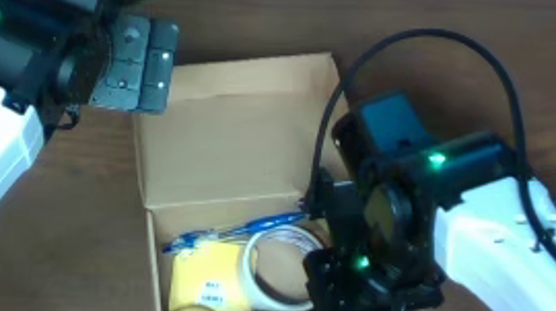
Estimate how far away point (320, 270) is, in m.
0.74
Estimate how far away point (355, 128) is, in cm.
68.6
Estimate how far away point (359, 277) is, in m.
0.72
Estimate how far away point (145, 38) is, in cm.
64.7
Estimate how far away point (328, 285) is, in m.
0.73
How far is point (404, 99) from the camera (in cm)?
66.9
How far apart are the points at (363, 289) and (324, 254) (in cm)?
4.5
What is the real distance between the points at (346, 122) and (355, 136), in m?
0.01
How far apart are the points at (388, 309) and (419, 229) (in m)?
0.15
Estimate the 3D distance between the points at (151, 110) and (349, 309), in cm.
21.8
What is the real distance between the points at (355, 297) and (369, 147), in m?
0.12
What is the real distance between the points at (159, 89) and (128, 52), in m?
0.04
